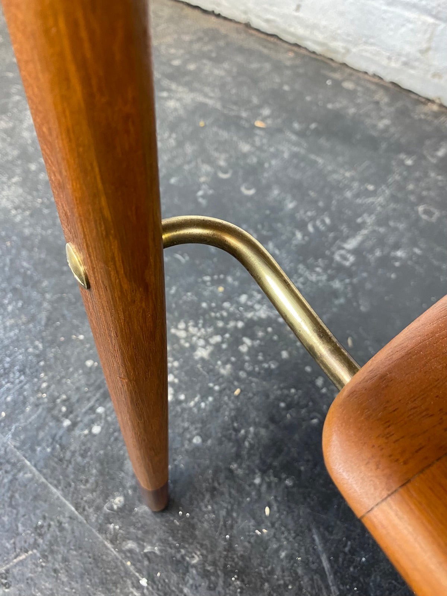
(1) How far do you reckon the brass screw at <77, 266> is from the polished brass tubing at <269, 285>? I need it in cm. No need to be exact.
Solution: Roughly 9 centimetres
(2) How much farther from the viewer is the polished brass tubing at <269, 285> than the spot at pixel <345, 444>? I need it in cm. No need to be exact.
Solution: Roughly 4 centimetres
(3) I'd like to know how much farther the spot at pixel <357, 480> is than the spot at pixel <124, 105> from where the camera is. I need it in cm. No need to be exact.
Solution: Roughly 5 centimetres
